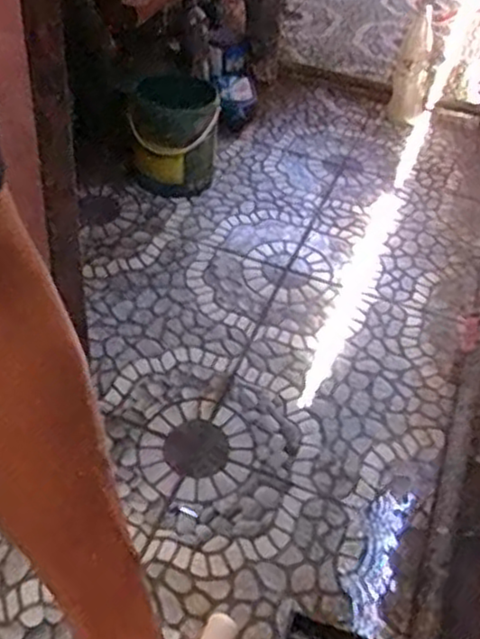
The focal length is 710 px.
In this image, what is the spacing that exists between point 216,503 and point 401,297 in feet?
1.62

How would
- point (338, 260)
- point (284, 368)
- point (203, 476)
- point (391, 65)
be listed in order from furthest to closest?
point (391, 65) → point (338, 260) → point (284, 368) → point (203, 476)

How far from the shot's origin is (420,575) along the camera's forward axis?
92.2cm

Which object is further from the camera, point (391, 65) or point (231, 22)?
point (391, 65)

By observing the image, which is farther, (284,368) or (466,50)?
(466,50)

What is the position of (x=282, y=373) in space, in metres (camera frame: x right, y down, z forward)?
(0.069, 0.082, 1.144)

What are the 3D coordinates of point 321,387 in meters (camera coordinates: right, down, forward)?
(0.128, 0.103, 1.122)

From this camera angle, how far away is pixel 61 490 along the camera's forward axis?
16.03 inches

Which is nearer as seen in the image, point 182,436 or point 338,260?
point 182,436

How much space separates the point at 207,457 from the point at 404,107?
101.8 cm

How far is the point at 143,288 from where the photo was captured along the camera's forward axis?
4.115 ft

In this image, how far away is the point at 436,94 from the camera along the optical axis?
1.82 meters

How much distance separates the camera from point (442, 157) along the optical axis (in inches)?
61.41

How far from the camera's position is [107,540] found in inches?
16.55

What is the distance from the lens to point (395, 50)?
1910mm

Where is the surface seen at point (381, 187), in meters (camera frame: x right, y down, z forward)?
(0.301, -0.283, 1.474)

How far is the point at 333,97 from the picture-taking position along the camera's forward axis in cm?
172.6

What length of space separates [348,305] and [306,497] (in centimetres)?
36.4

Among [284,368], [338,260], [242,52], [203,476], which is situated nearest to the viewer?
[203,476]

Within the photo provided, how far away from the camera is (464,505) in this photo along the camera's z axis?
99.9 cm

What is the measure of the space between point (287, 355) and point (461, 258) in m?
0.41

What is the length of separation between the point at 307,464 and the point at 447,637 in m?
0.27

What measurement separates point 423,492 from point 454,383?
195 millimetres
